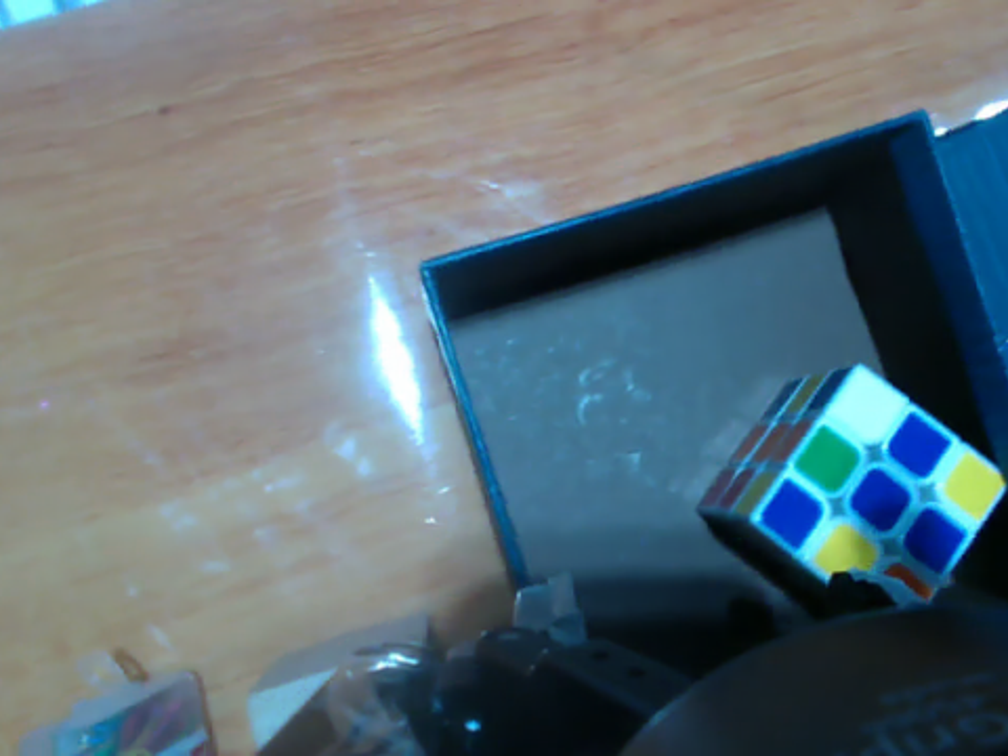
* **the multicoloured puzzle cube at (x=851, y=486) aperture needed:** 7.2 centimeters
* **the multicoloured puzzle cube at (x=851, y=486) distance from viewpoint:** 26.6 centimeters
